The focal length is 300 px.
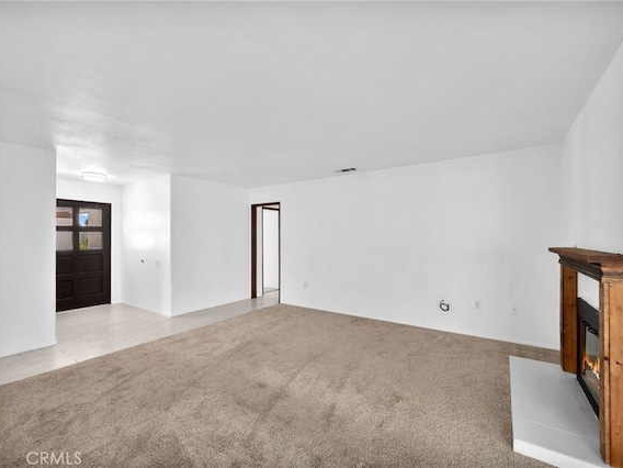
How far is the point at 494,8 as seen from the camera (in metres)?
1.47

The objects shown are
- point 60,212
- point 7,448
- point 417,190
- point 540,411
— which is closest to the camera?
point 7,448

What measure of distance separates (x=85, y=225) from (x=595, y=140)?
737 cm

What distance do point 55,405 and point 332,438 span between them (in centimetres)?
217

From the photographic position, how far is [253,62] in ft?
6.05

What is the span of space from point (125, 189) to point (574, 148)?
7.01 m

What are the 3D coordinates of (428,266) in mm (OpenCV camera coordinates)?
(1717, 480, 4410)

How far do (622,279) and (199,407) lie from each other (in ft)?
9.38

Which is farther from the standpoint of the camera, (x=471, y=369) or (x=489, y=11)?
(x=471, y=369)

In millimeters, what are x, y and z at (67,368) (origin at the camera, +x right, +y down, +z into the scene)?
(-2472, 1359, 2926)

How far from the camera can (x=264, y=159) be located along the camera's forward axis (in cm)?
412

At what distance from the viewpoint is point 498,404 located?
7.80 feet

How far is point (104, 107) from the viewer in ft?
7.96

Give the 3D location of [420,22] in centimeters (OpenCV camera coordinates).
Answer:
(56, -109, 154)

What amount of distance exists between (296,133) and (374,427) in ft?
8.87

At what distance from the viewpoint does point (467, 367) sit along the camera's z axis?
9.98ft

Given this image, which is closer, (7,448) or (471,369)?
(7,448)

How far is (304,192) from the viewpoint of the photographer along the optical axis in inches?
223

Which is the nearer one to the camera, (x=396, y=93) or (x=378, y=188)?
(x=396, y=93)

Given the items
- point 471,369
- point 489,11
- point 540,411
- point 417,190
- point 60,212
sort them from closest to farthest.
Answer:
point 489,11
point 540,411
point 471,369
point 417,190
point 60,212

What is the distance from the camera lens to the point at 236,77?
2020 mm

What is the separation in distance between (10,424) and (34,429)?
22 centimetres

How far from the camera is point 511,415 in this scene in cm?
221
